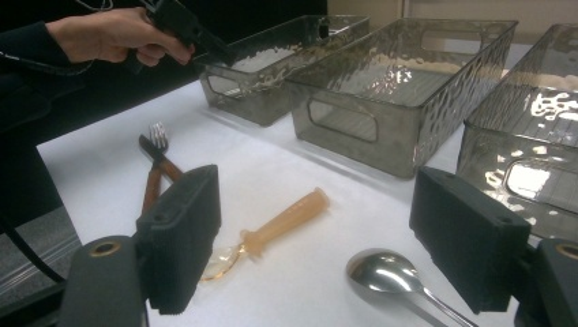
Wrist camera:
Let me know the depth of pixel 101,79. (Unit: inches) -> 44.1 inches, roughly.
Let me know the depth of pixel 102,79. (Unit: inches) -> 44.2 inches, roughly.
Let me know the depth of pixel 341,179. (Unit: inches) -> 11.6 inches, roughly.
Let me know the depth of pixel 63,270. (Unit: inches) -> 43.1 inches, roughly.
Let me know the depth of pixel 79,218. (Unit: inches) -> 12.2 inches, roughly.
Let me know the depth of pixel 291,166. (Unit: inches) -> 12.7 inches, roughly.
